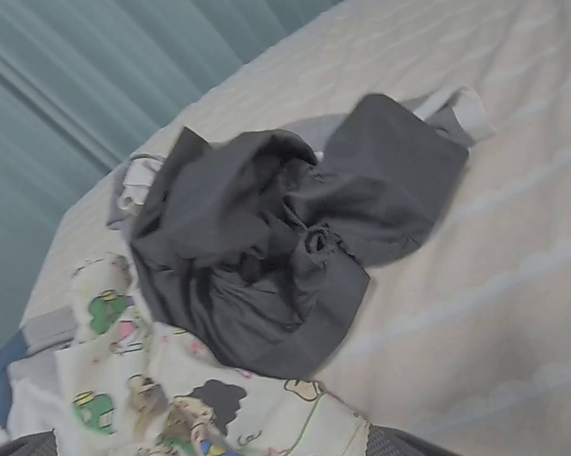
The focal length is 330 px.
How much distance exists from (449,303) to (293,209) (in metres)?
0.152

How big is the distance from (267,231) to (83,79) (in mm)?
1122

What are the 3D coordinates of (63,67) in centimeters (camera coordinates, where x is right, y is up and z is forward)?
(-72.5, 58.4, 93.1)

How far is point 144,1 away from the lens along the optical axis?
919 mm

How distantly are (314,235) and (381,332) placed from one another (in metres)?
0.097

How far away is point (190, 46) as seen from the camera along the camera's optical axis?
105.8 centimetres

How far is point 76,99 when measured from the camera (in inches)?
39.49

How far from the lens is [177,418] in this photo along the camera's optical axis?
22.6cm

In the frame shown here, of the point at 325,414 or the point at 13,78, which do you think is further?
the point at 13,78

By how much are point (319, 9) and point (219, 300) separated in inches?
48.19

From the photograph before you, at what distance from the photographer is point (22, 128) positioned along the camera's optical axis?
0.972m

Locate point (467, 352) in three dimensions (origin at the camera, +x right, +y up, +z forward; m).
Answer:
(0.131, -0.082, 0.216)

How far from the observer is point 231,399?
22.3cm

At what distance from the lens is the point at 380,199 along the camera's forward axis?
0.284 m

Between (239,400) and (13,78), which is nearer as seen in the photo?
(239,400)

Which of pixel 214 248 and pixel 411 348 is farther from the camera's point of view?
pixel 411 348

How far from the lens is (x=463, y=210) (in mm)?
293

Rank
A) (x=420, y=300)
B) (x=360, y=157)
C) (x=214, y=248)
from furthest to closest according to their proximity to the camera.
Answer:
(x=360, y=157)
(x=420, y=300)
(x=214, y=248)

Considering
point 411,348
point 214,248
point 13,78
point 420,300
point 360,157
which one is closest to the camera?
point 214,248

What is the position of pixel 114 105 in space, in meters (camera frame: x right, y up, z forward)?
(-0.594, 0.465, 1.073)

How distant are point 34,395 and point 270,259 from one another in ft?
0.948

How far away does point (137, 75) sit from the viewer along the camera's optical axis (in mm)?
1049

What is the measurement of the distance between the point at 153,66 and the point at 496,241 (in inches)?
45.52
